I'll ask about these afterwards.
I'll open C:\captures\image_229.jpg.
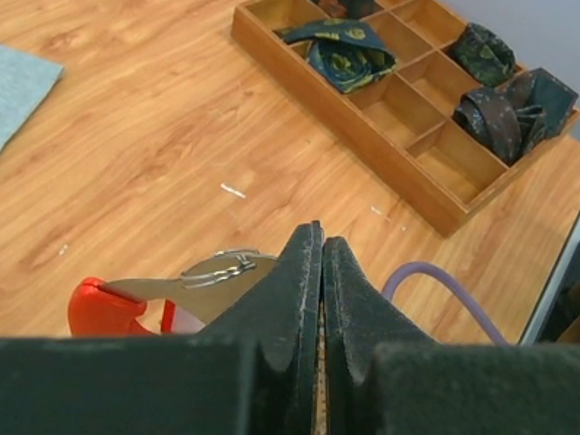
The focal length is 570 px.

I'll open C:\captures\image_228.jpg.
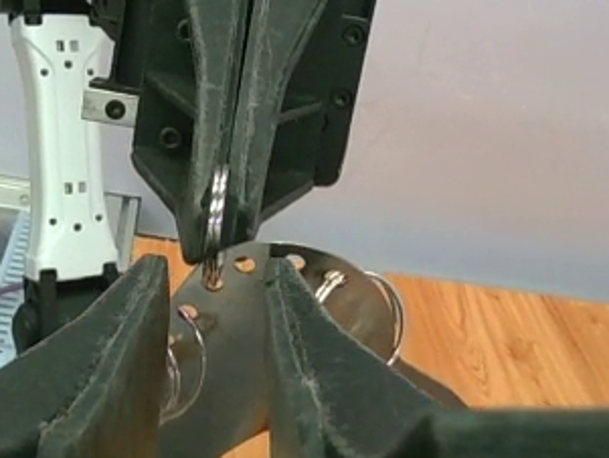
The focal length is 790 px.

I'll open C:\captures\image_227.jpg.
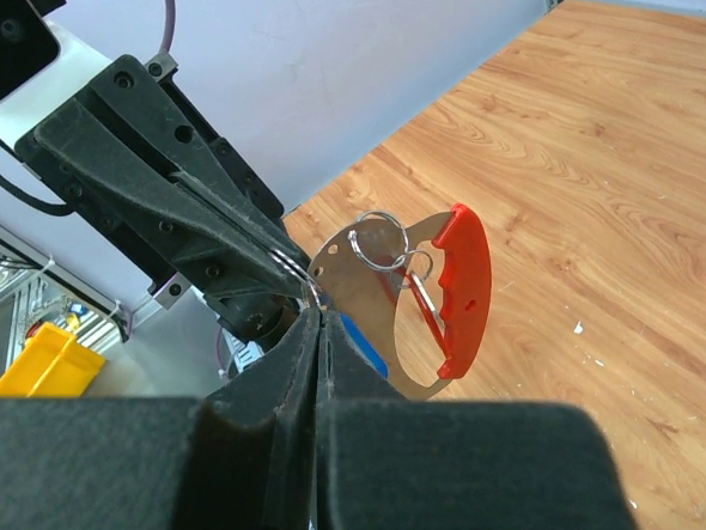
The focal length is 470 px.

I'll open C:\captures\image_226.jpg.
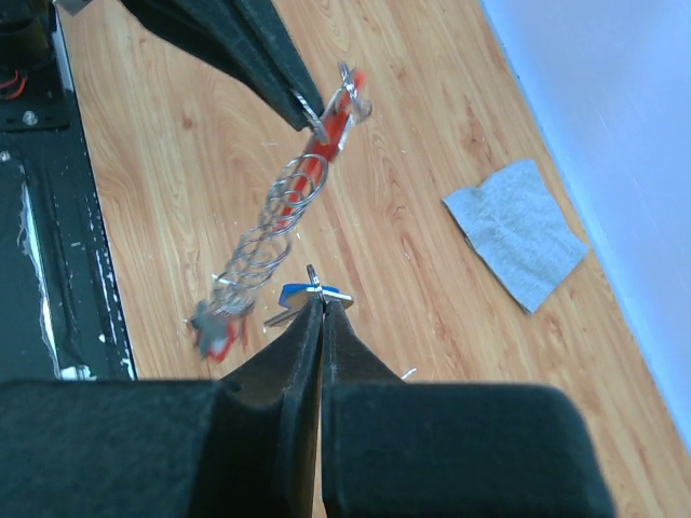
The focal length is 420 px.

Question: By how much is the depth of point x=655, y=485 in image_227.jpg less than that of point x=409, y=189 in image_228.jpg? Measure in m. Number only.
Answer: 0.562

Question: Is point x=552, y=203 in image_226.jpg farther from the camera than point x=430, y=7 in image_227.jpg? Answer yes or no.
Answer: no

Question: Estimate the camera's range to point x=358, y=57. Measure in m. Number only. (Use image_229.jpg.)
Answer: 0.620

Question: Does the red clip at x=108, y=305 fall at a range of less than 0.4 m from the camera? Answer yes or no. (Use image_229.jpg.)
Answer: yes

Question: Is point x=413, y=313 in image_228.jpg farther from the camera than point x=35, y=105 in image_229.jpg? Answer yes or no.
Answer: yes

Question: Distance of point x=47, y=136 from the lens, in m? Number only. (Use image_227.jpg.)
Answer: 0.173

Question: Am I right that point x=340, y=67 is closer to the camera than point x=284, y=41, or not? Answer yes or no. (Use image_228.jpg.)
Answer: no

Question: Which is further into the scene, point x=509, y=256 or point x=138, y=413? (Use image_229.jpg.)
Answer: point x=509, y=256

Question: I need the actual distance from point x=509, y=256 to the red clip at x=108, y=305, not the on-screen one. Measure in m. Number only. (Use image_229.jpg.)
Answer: 0.492

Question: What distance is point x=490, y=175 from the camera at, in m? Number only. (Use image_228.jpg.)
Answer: 0.948

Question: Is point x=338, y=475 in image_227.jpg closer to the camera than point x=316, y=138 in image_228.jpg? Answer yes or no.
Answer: yes

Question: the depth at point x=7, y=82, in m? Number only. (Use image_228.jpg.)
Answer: 0.815

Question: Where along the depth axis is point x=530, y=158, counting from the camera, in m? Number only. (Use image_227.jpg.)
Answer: 0.656

